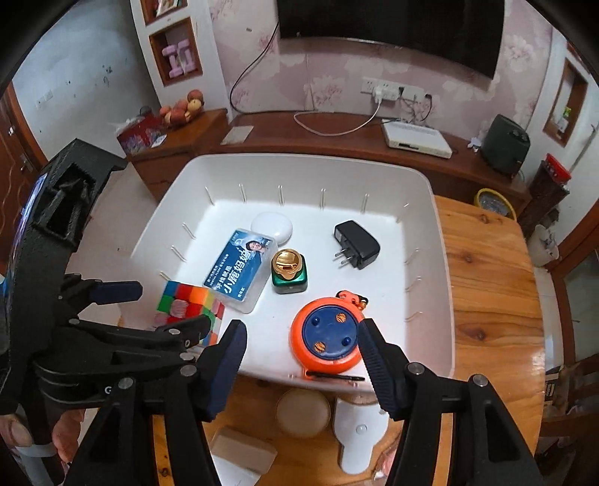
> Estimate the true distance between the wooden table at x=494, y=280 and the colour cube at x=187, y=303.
about 398 millimeters
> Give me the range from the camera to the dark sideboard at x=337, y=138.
about 915 millimeters
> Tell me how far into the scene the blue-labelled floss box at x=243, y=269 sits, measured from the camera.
about 241 millimeters
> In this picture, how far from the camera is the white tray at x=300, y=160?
about 262 millimeters
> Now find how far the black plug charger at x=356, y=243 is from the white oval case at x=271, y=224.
about 106 millimeters
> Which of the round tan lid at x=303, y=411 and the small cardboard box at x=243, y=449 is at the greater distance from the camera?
the round tan lid
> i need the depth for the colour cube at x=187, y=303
about 201 millimeters
